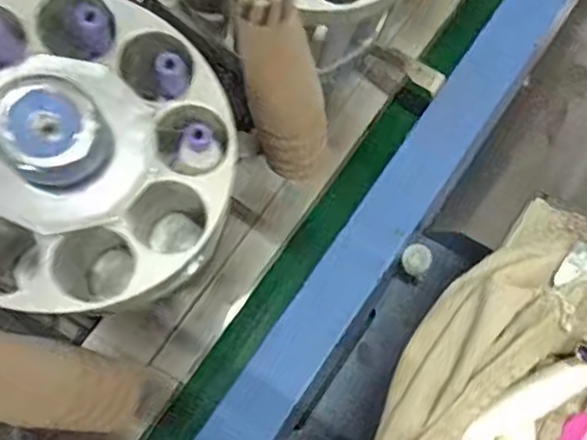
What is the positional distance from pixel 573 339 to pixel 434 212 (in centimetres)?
53.6

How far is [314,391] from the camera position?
1.070 m

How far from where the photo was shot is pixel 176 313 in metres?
1.100

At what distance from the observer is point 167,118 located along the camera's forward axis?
1.740 feet

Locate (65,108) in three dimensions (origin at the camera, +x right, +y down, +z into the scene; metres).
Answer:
(-0.154, -0.076, 0.477)

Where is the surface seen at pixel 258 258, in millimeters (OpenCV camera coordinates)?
(-58, 70, 1139)

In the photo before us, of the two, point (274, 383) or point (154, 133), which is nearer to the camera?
point (154, 133)

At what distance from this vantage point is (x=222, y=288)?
111.9 cm

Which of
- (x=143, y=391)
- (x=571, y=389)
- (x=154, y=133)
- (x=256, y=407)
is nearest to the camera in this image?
(x=154, y=133)

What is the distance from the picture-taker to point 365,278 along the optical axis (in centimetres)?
99.3

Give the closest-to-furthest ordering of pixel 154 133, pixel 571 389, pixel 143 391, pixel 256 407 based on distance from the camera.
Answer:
pixel 154 133 < pixel 571 389 < pixel 256 407 < pixel 143 391

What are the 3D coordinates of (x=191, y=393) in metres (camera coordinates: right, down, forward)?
(-0.171, 0.300, 1.114)

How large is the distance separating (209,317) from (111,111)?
0.636m

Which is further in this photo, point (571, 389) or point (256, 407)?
point (256, 407)

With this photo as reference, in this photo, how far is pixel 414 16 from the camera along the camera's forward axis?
4.113 ft

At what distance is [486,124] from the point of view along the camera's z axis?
3.592 feet

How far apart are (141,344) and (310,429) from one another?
317mm

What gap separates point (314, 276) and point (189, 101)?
0.524m

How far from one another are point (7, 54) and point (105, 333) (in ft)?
2.203

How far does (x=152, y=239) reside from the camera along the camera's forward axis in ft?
2.172

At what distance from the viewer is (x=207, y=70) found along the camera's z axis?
53.7 centimetres
